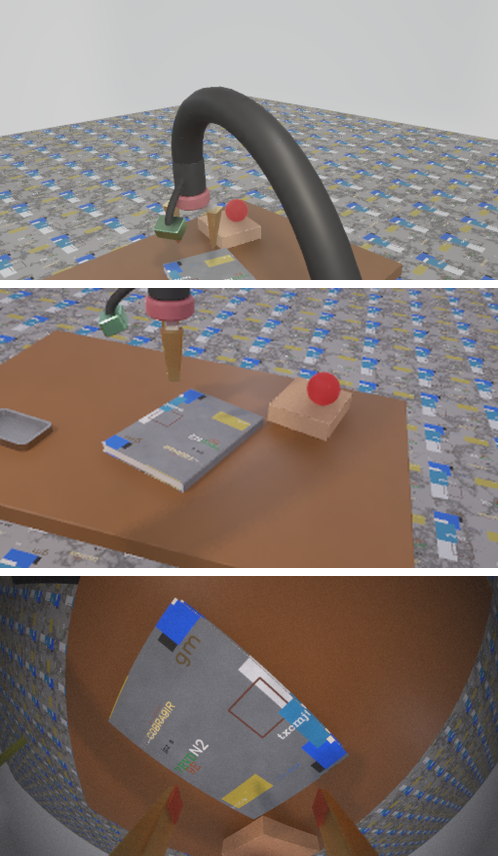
Please tell me the depth of the book @ x=220, y=716 as seen from the camera. No need to be exact. Around 169 millimetres
Of point x=281, y=680 and the box @ x=270, y=841, which one is farther from the camera? The box @ x=270, y=841
From the camera's point of view, which is nearer: point x=354, y=788 or point x=238, y=632? Point x=238, y=632
How far away does point x=63, y=774 sit from the point where this was shot? No need to be exact. Around 1407 millimetres
What distance separates the book @ x=220, y=716 from the box @ x=270, y=841? No need to be exact. Around 195 millimetres
I'd like the distance from the camera to point x=381, y=634. No need to be exact. Around 142 millimetres
I need the depth offset of point x=258, y=842 relative to point x=134, y=597, please. No need to be exact. Around 103 millimetres
